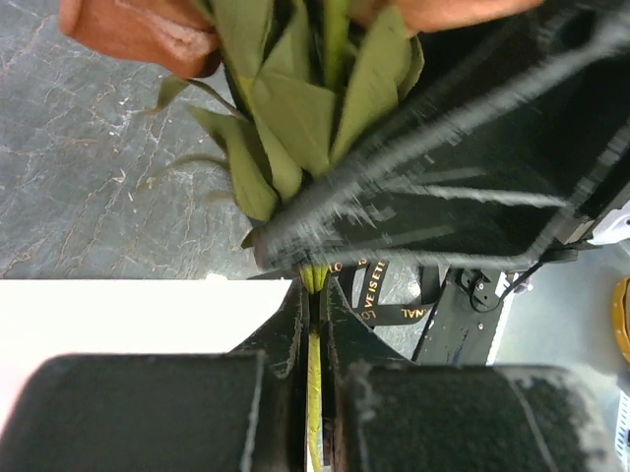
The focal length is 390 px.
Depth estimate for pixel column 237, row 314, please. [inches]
14.5
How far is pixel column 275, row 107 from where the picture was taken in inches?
3.9
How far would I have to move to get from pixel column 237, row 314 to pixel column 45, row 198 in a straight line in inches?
7.3
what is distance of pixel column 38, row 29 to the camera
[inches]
12.7
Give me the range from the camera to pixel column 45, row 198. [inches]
12.0
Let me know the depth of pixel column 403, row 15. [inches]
3.5
